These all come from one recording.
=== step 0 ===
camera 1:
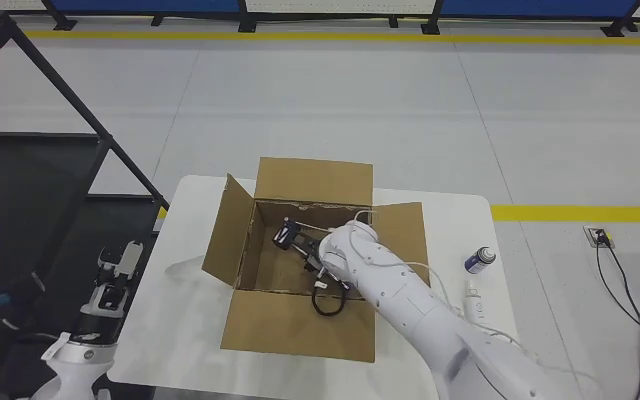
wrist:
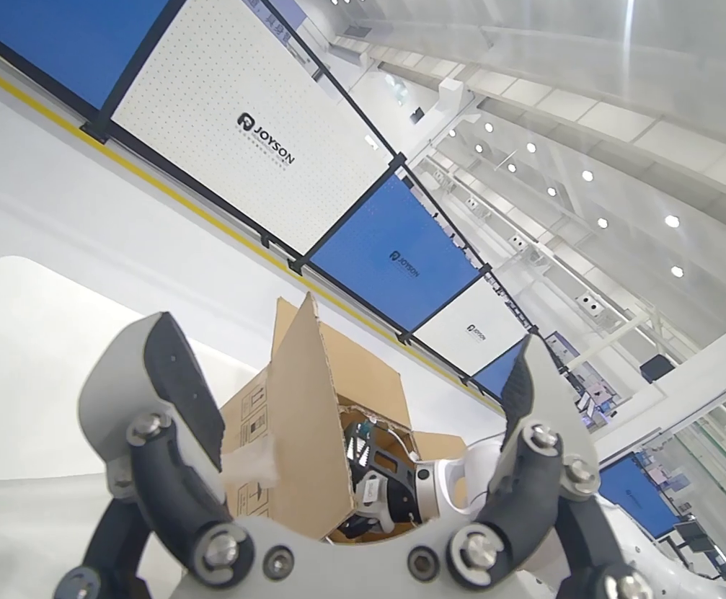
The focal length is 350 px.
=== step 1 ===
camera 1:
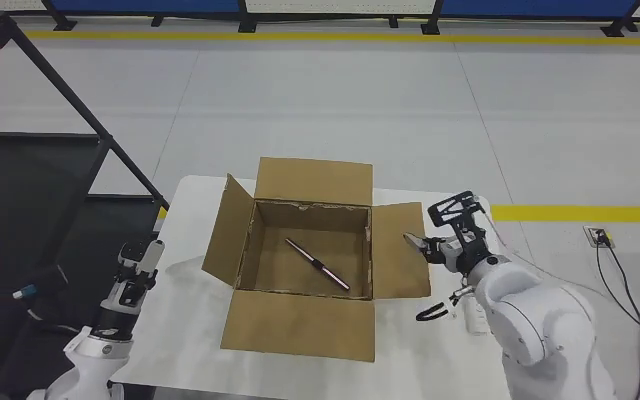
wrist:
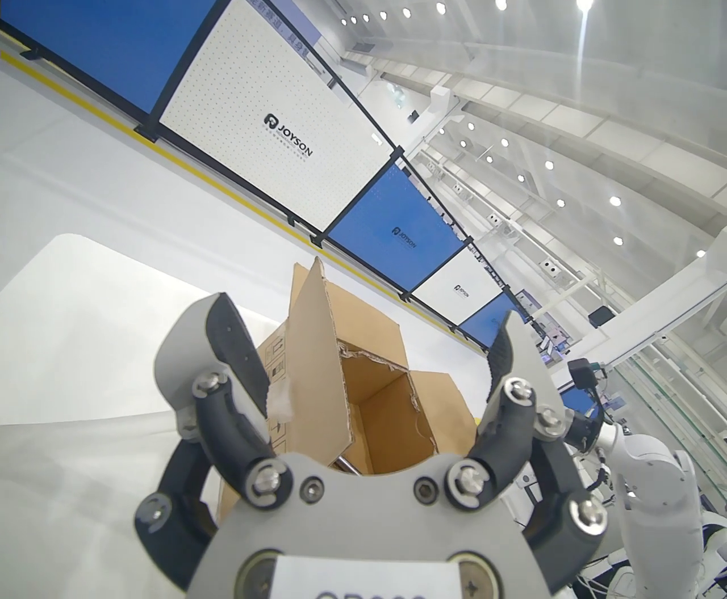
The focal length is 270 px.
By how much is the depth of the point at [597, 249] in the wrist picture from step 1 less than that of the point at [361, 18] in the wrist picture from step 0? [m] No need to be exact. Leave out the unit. 2.9
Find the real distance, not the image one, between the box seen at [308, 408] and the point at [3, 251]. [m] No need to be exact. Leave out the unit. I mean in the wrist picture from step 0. 1.4
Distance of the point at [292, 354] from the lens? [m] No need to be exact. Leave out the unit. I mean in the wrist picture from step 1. 0.3
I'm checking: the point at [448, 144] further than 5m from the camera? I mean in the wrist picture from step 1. Yes
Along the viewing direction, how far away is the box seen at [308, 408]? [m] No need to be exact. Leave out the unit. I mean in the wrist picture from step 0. 0.3
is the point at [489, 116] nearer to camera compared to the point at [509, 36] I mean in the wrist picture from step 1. No
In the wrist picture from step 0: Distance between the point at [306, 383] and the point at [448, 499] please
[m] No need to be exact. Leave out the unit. 0.2
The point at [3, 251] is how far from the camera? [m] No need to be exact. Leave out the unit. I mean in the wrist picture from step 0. 1.0
